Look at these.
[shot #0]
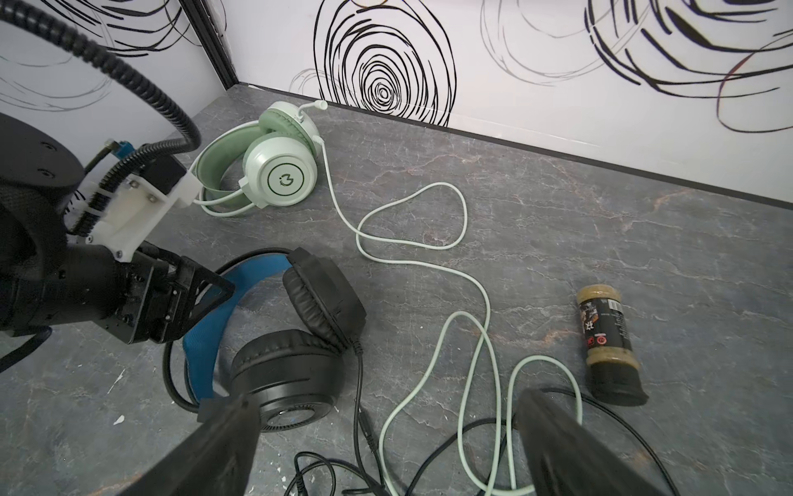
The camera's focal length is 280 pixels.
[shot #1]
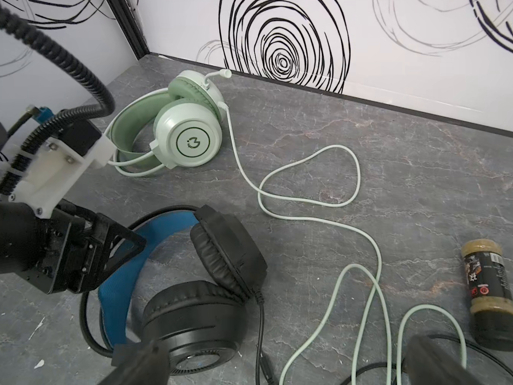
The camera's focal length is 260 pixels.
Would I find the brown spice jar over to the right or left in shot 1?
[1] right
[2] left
[1]
